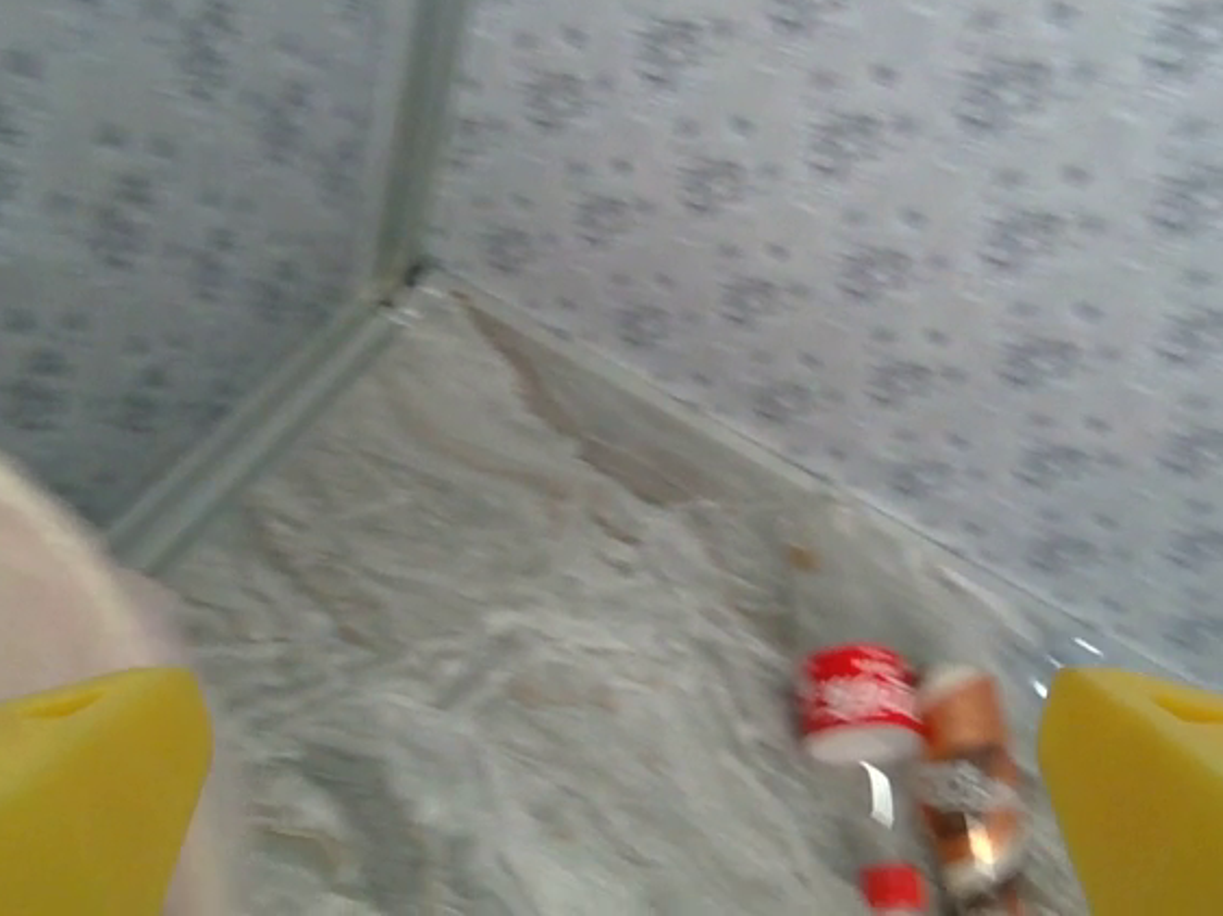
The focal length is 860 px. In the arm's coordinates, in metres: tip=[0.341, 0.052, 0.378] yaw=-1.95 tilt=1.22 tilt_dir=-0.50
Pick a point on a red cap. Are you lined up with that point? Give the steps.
Red cap: pixel (891, 882)
Spot straight below the gripper: below the picture
Gap right in the picture ≈ 0.247 m
Gap up in the picture ≈ 0.075 m
Picture right, in the arm's axes = (cos(yaw), sin(yaw)) = (cos(-1.95), sin(-1.95)) = (-0.370, -0.929)
Picture up, in the arm's axes = (-sin(yaw), cos(yaw)) = (0.929, -0.370)
Move = gap right × picture right + gap up × picture up = 0.247 × (-0.370, -0.929) + 0.075 × (0.929, -0.370) = (-0.022, -0.257) m
Goal = tip + move = (0.341, 0.052) + (-0.022, -0.257) = (0.319, -0.205) m
Length of the move = √((-0.022)² + (-0.257)²) = 0.258 m
Lined up (within 0.02 m)? 0.258 ≥ 0.02, so no
